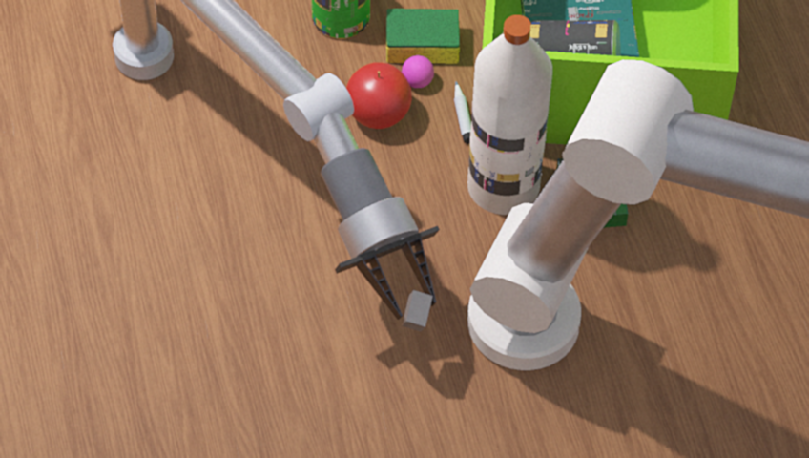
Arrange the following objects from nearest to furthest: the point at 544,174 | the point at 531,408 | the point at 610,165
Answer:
the point at 610,165, the point at 531,408, the point at 544,174

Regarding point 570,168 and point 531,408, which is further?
point 531,408

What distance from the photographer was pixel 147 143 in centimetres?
297.3

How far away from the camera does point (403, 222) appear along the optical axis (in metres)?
2.74

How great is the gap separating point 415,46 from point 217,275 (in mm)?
396

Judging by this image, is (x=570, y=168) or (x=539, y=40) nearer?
(x=570, y=168)

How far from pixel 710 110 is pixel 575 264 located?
306mm

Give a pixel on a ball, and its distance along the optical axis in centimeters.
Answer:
[418, 72], 299.5 centimeters

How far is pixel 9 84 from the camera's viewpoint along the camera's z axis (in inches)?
118.87

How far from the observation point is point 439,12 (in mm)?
3044

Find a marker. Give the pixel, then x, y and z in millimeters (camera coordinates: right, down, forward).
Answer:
[463, 114], at (72, -141, 2987)

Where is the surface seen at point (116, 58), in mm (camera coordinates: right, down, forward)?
(-358, -212, 3015)

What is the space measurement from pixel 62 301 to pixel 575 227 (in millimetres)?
653

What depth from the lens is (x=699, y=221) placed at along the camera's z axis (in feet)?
9.59

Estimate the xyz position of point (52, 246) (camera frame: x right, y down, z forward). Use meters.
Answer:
(-0.419, 0.021, 2.888)

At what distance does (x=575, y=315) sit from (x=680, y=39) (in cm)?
45.8

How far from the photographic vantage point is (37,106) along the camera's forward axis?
3001 mm

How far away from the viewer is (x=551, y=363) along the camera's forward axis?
2.80 m

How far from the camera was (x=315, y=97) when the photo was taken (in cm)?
277.4
